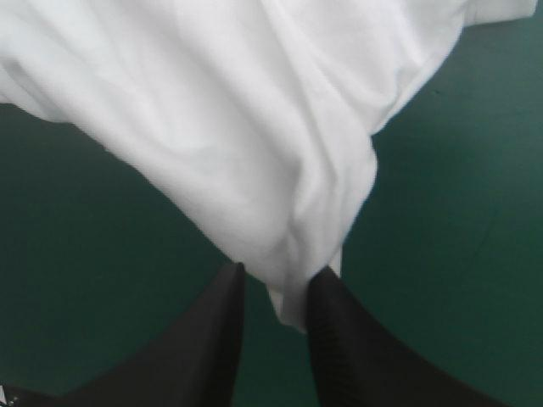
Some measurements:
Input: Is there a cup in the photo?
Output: No, there's no cup.
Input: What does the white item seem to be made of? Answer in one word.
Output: Fabric
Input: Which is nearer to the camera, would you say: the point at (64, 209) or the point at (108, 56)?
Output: The point at (108, 56)
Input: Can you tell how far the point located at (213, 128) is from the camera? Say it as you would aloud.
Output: Fifteen centimetres
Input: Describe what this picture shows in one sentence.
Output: Dark gripper fingers are at the narrow end of a bunched white cloth, against a dark green surface.
